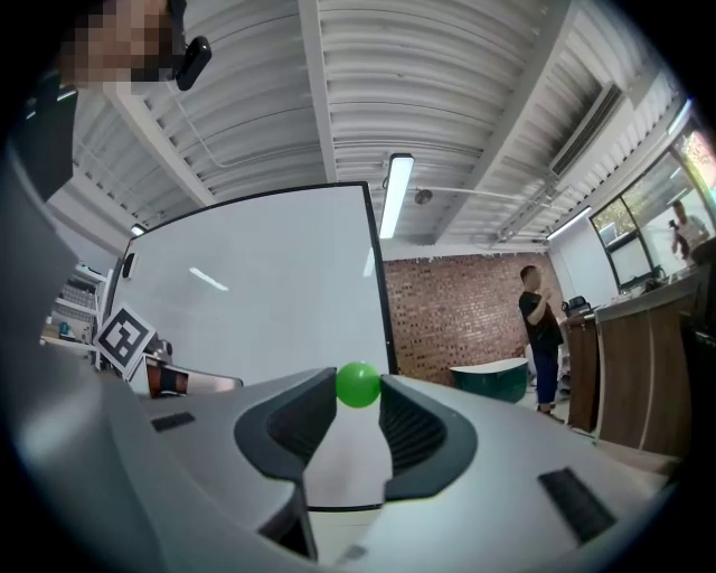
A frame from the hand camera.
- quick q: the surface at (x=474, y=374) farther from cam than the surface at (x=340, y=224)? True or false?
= true
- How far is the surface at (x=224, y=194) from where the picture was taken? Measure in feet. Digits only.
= 5.3
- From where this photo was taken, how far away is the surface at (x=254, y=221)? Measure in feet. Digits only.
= 1.5
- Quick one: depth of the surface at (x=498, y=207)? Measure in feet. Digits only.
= 7.2
